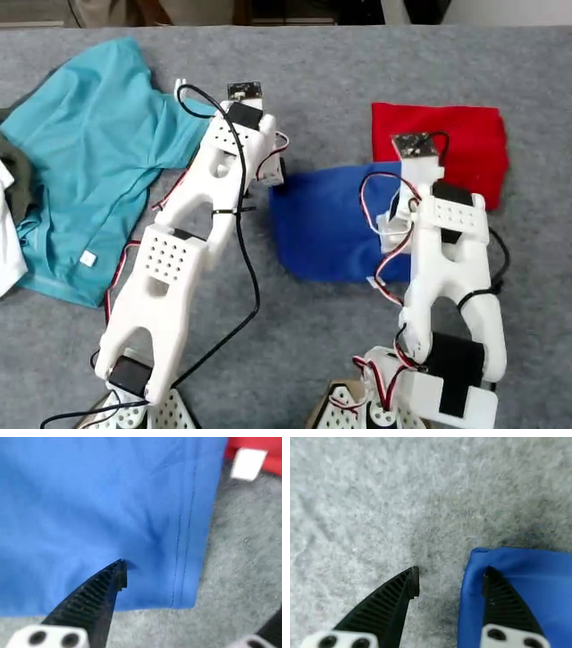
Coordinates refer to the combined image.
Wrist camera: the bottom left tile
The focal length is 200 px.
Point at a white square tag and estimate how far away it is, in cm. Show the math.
Pixel: (249, 463)
Edges: (233, 461), (261, 467)
Apparent size = sqrt((261 - 233)^2 + (467 - 461)^2) = 29 px
Physical size ≈ 1.6 cm
Depth = focal length * physical size / apparent size = 200 * 1.6 / 29 = 11.0 cm
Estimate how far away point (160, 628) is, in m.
0.174
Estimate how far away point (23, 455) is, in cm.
12.2
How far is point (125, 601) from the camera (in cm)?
15.7
